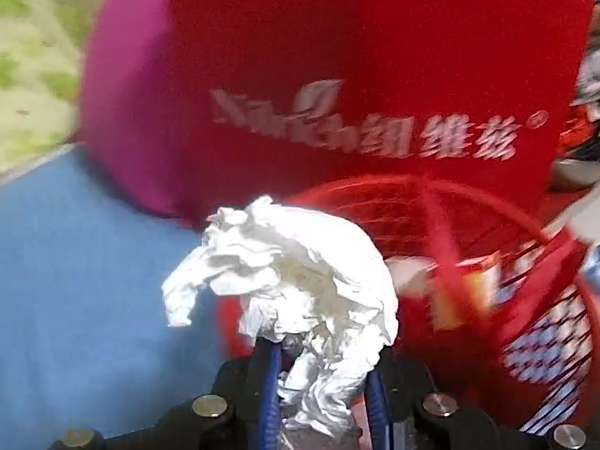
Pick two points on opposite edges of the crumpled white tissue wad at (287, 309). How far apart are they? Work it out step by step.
Real size ~ 5.7 cm
Opposite edges: (221, 207), (350, 407)
Size in the image = sqrt((350 - 221)**2 + (407 - 207)**2) = 238 px
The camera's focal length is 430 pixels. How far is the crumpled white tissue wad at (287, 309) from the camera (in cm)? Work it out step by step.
Distance from the camera = focal length * real size / size in the image = 430 * 5.7 / 238 = 10.3 cm
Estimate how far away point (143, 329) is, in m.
0.379
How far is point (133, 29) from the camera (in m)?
0.467
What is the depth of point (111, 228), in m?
0.502
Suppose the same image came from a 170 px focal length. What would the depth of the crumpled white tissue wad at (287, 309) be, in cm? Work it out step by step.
Distance from the camera = focal length * real size / size in the image = 170 * 5.7 / 238 = 4.1 cm
